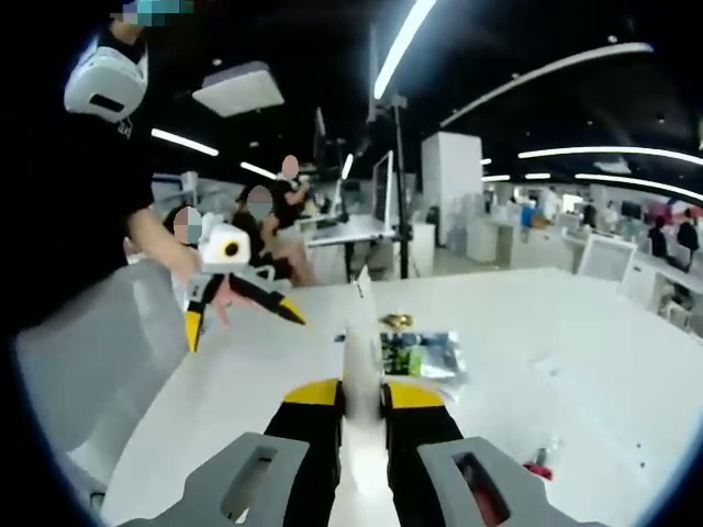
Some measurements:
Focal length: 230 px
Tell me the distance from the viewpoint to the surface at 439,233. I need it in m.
4.401 m.

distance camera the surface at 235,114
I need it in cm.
232.9 cm.

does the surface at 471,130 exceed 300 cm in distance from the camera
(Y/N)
Y.

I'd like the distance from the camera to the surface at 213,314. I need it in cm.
48.6 cm.

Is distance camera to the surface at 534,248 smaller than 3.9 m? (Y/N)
Y.

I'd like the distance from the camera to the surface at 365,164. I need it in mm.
4376 mm.

